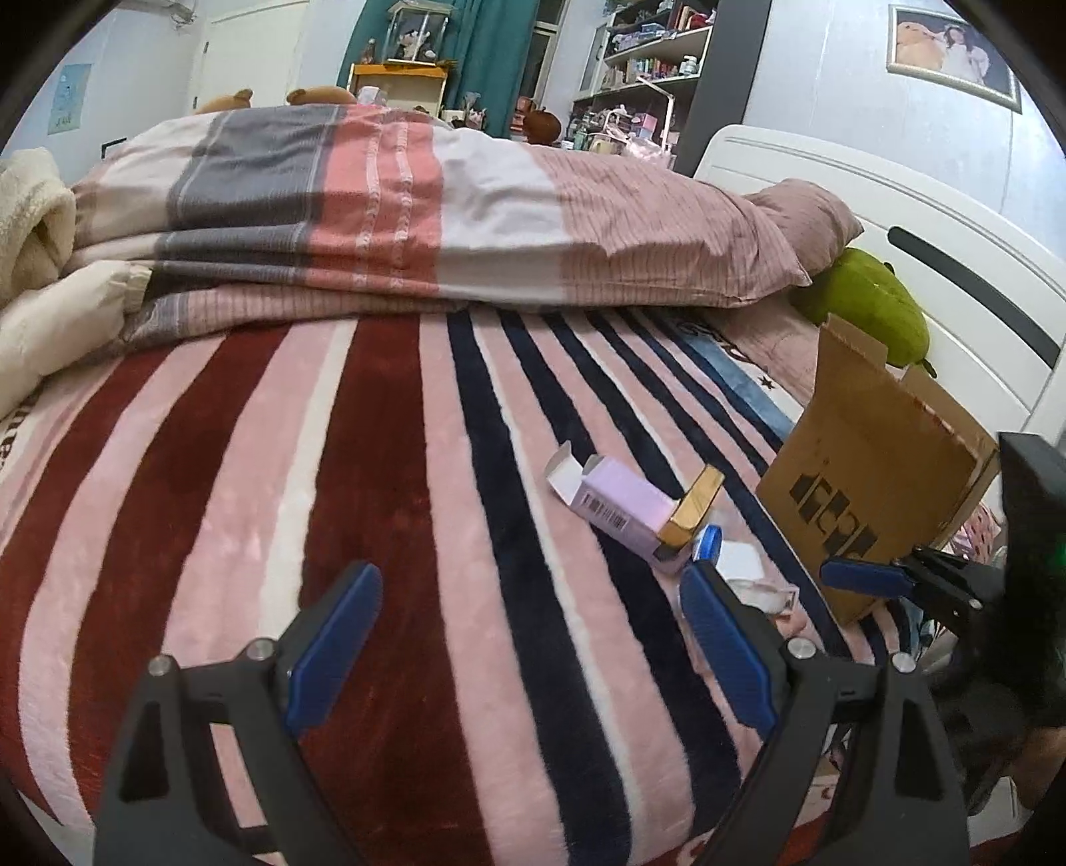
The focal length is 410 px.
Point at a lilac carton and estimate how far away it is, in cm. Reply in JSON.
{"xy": [615, 501], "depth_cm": 25.2}
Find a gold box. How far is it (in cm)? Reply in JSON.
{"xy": [697, 508], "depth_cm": 24.0}
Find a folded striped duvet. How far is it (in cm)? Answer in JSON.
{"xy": [412, 214], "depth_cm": 41.6}
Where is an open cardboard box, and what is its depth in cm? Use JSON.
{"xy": [872, 473], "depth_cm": 21.1}
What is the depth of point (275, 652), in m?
0.065
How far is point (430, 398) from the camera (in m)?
0.335
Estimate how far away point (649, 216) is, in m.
0.512
